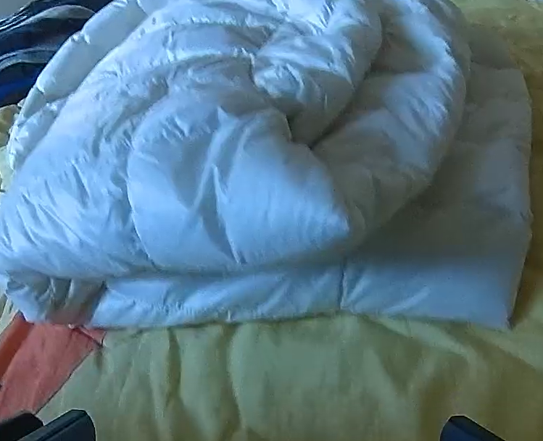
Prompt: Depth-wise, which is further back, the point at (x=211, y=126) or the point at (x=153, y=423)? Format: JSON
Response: {"answer": "point at (x=153, y=423)"}

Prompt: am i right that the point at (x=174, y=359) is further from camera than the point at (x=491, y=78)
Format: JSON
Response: {"answer": false}

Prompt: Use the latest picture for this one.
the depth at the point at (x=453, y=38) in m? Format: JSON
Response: {"answer_m": 0.275}

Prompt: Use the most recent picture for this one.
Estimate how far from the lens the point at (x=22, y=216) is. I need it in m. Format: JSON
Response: {"answer_m": 0.230}

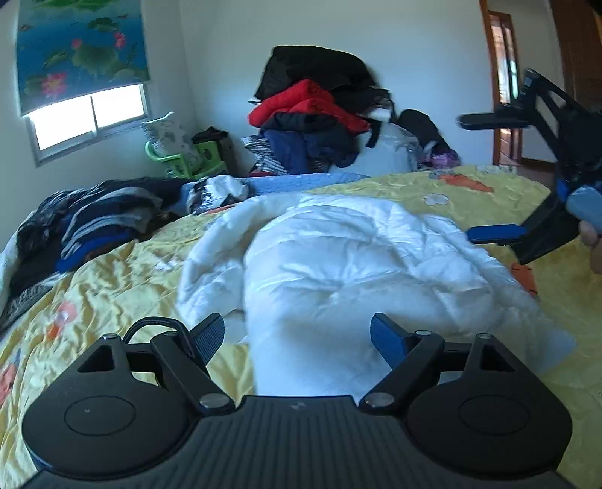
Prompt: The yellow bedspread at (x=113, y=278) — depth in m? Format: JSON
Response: {"answer_m": 0.447}

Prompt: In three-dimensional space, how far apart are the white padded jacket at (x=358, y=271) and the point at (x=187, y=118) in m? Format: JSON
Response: {"answer_m": 2.705}

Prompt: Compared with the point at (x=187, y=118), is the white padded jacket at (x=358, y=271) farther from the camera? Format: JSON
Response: {"answer": false}

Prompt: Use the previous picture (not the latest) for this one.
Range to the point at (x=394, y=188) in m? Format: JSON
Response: {"answer_m": 0.185}

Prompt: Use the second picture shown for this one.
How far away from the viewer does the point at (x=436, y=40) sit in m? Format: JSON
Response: {"answer_m": 1.342}

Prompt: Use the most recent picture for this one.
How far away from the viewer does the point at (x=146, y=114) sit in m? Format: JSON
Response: {"answer_m": 1.941}

